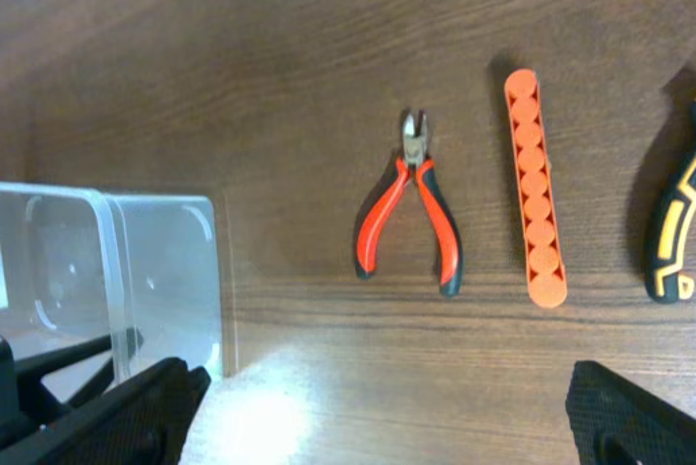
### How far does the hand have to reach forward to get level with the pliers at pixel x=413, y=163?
18.4 cm

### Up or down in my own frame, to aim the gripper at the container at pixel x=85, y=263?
Down

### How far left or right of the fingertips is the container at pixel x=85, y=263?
Left 28.5 cm

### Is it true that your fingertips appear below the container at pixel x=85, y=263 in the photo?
Yes

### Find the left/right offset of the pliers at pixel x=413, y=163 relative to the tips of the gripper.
Right 2.2 cm

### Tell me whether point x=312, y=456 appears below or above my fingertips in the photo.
Below

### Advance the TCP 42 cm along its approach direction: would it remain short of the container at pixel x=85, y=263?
No

